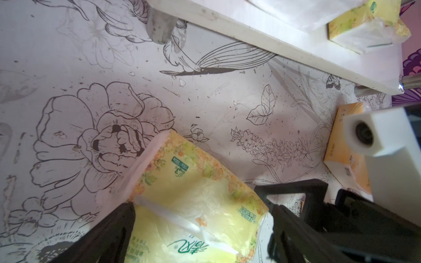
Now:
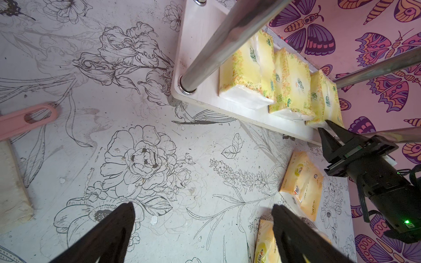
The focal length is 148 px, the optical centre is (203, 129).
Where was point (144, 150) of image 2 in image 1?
[116, 128]
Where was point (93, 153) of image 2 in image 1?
[5, 148]
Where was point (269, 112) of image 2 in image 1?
[329, 36]
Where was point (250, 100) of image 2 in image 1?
[315, 1]
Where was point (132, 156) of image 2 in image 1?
[95, 142]
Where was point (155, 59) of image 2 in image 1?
out of view
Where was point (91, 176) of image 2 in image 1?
[14, 190]
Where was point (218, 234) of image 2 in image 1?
hidden
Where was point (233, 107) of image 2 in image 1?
[274, 25]
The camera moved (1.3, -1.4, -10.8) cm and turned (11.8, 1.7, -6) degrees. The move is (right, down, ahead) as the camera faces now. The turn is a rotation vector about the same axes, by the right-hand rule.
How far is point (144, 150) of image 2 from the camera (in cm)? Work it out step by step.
In image 1: (116, 128)
Lens distortion: small
With the camera's turn undone = (116, 128) rotated by (-11.8, -1.7, 6) degrees = (108, 149)
Disparity in x = 108 - 144 = -36 px
Pixels from centre = 108 - 203 = -95 px
Depth = (focal length * move right - pixels from centre * move ahead) / disparity = (148 * 1.3 - (-95) * (-10.8)) / (-36) = (192.4 - 1026) / (-36) = -833.6 / (-36) = 23.2 cm
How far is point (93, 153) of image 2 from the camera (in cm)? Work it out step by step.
In image 1: (5, 148)
Lens distortion: small
With the camera's turn undone = (5, 148) rotated by (-11.8, -1.7, 6) degrees = (-18, 158)
Disparity in x = -18 - 93 = -111 px
Pixels from centre = -18 - 203 = -221 px
Depth = (focal length * move right - pixels from centre * move ahead) / disparity = (148 * 1.3 - (-221) * (-10.8)) / (-111) = (192.4 - 2386.8) / (-111) = -2194.4 / (-111) = 19.8 cm
